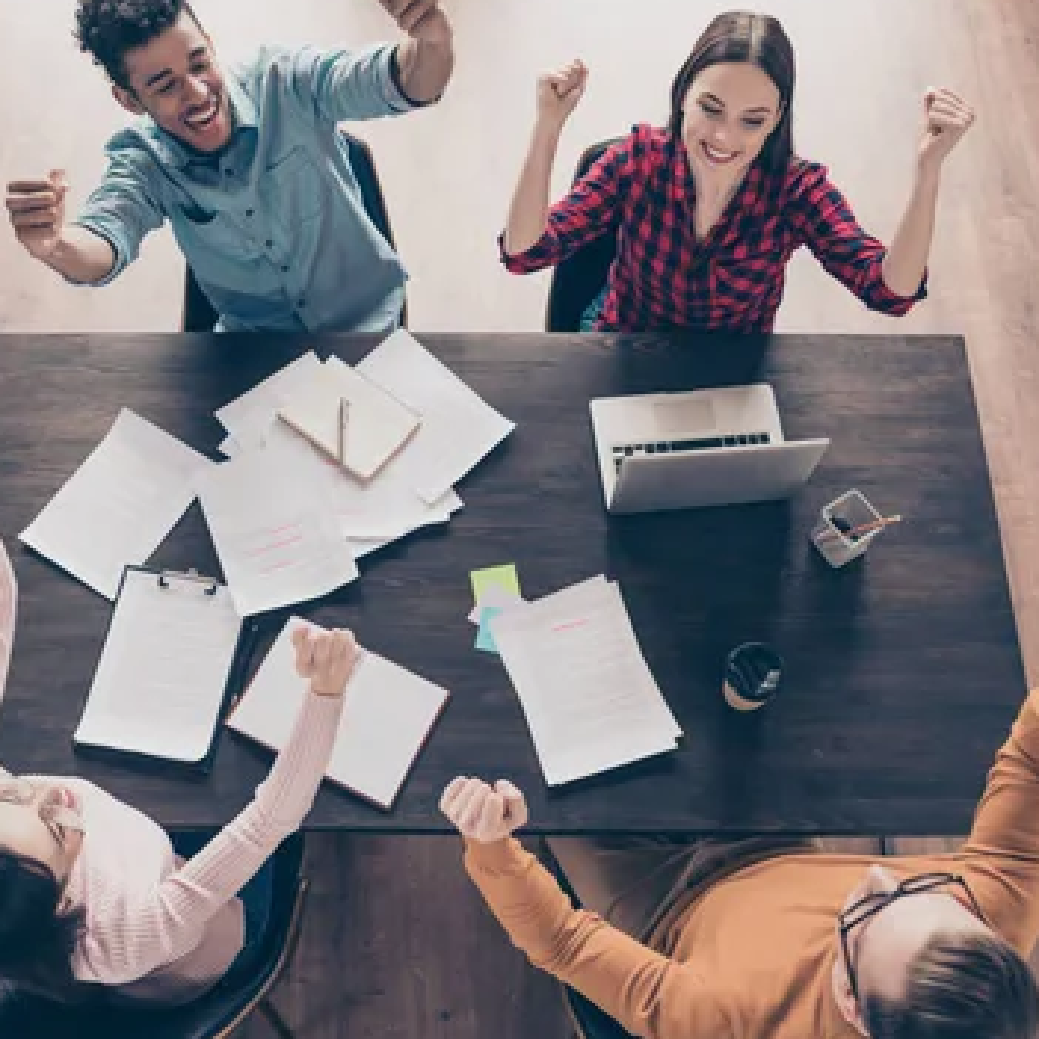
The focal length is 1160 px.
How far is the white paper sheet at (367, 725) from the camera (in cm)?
177.7
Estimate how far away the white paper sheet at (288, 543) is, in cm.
189.3
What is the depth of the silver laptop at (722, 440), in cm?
190.0
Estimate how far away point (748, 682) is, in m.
1.74
